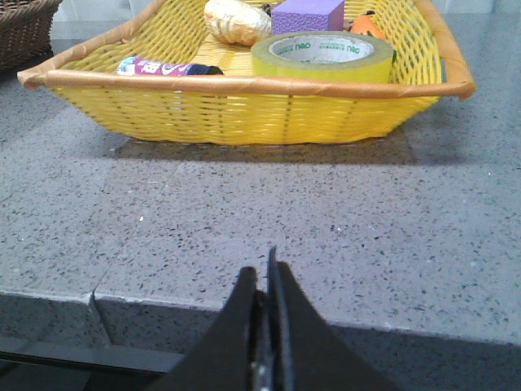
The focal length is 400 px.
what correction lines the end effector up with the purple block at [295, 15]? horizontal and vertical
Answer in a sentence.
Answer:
Depth aside, aligning with the purple block at [295, 15] needs a move of 3.2 centimeters right and 8.8 centimeters up.
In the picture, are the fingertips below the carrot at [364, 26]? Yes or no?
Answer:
Yes.
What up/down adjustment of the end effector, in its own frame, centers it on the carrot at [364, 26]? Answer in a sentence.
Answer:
The gripper's vertical error to the carrot at [364, 26], expressed in its own frame, is 7.9 centimeters up.
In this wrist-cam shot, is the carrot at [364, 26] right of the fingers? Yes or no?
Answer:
Yes.
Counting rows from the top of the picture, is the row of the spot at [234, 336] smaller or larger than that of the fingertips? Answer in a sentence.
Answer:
The row number is larger for the spot at [234, 336].
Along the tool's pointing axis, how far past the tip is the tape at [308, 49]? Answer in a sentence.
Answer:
The forward offset of the tape at [308, 49] from the gripper's fingertips along the approach axis is 28.1 centimeters.
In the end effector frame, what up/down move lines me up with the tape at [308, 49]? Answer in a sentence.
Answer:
On the wrist cam picture, the tape at [308, 49] is away from where the fingers aim, vertically, by 5.9 centimeters up.
